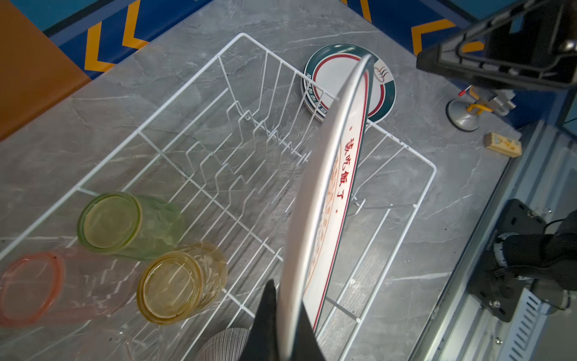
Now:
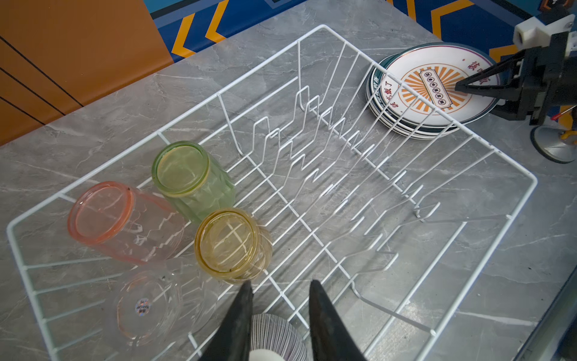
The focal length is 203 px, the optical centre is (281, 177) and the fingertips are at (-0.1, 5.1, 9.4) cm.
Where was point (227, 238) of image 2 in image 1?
[169, 284]
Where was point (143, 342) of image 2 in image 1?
out of view
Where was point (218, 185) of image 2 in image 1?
[157, 225]
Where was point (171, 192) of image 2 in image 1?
[103, 251]
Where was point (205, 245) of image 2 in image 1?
[149, 296]
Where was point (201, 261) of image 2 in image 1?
[147, 312]
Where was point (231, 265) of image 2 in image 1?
[178, 308]
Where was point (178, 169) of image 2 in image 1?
[107, 224]
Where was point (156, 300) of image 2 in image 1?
out of view
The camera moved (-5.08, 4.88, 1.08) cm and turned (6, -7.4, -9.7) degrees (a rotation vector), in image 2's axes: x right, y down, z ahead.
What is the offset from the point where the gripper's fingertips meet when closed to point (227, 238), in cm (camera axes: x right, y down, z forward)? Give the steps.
Same point in image 1: (169, 284)
Lens distortion: small
Corrected for the turn = (169, 284) rotated by (-6, 7.4, 9.7) degrees = (178, 286)
Parallax in x = 178 - 227 = -49 px
Pixels from centre = 178 - 281 = -103 px
Depth = (focal length * move right - pixels from centre * move ahead) / parallax = (203 * (-5.08) - (-103) * 1.08) / (-49) = (-1031.24 - (-111.24)) / (-49) = -920 / (-49) = 18.8 cm
Right of the camera ~ -5.0 cm
Down from the camera ~ 5.4 cm
From the fingertips = (right, down, depth) - fingertips = (-5.0, 5.4, 18.8) - (-0.1, 5.1, 9.4) = (-4.9, 0.3, 9.4) cm
Between the fingers? no
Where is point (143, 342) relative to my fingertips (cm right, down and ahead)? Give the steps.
Same point in image 1: out of view, so can't triangulate
Depth by eye ~ 16.8 cm
Right of the camera ~ -11.5 cm
Down from the camera ~ 12.9 cm
From the fingertips = (right, down, depth) - fingertips = (-11.5, 12.9, 16.8) - (-0.1, 5.1, 9.4) = (-11.4, 7.8, 7.4) cm
Between the fingers? no
